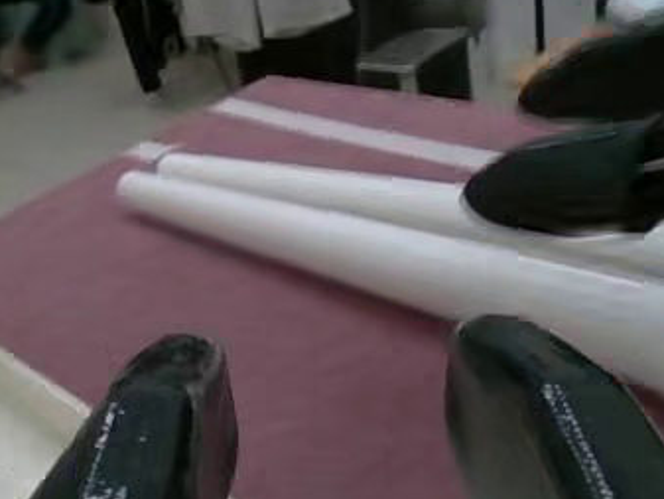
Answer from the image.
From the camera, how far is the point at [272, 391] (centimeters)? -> 34.8 centimeters
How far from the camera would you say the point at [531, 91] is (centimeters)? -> 27.1 centimeters
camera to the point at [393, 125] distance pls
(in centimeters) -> 55.7 centimeters
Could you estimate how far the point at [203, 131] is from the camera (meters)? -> 0.643 meters
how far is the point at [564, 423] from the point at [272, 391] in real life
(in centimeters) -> 28.5 centimeters
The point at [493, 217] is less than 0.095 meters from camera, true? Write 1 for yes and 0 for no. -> 0
